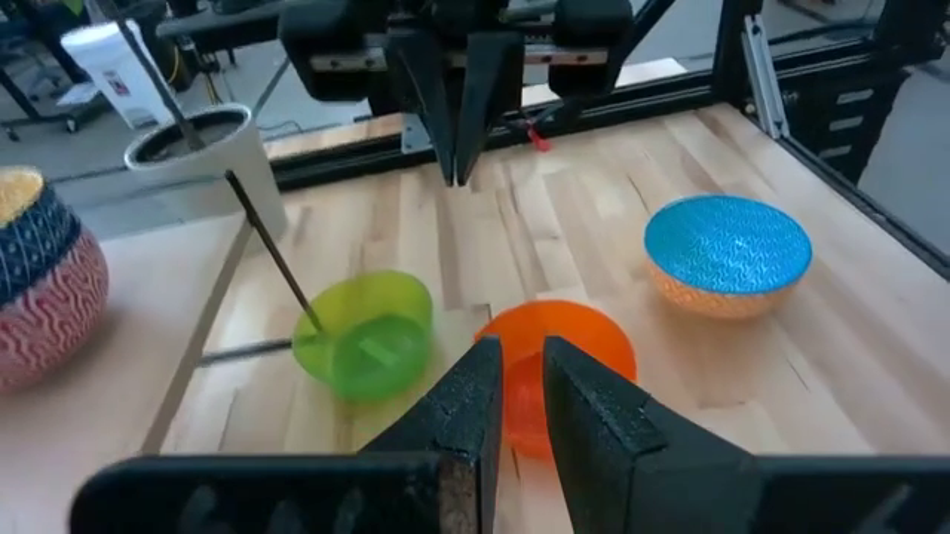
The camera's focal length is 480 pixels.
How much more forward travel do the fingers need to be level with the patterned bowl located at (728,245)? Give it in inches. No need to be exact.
Roughly 11 inches.
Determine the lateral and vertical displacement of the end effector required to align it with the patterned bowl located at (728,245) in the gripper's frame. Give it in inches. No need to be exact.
It's 8 inches to the right and 2 inches down in the gripper's frame.
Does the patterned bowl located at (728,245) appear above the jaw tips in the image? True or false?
True.
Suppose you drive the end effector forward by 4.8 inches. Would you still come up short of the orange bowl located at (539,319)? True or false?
true
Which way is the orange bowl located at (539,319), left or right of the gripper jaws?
Right for the orange bowl located at (539,319).
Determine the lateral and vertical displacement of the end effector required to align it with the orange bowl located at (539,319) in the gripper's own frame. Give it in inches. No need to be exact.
Aligning the claw with the orange bowl located at (539,319) in the gripper's own frame takes 1 inch to the right and 4 inches down.
